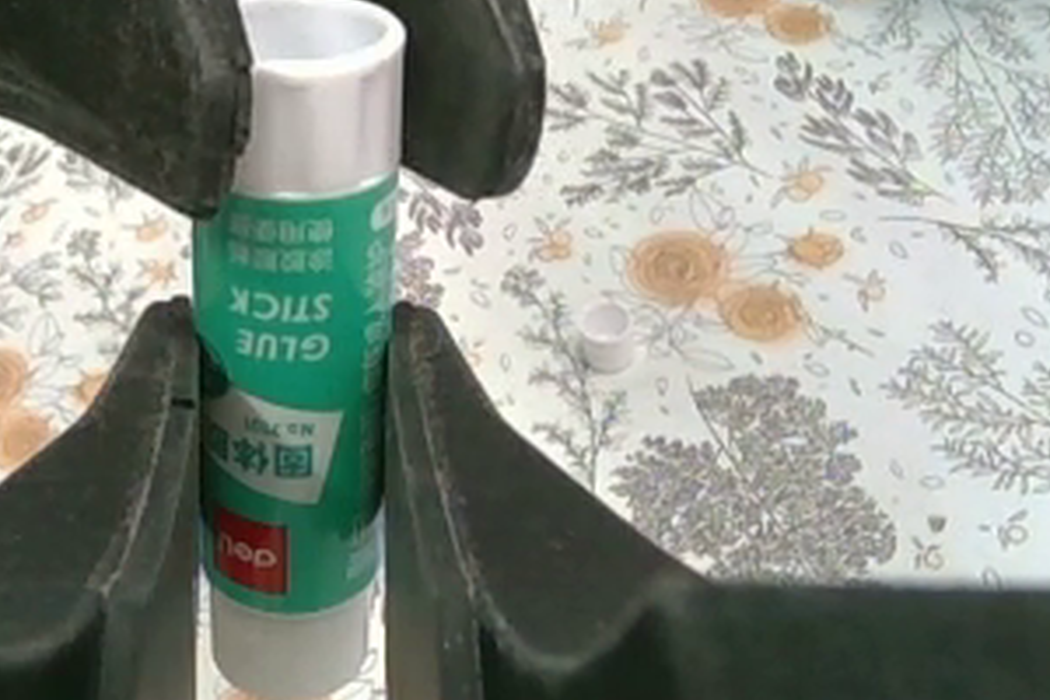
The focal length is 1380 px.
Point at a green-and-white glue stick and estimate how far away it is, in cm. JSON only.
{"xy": [299, 250], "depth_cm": 12.1}
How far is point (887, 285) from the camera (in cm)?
53.2
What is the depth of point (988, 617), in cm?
3.4
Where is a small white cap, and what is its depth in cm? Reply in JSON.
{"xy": [285, 659], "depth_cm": 13.8}
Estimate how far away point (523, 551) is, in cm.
8.4
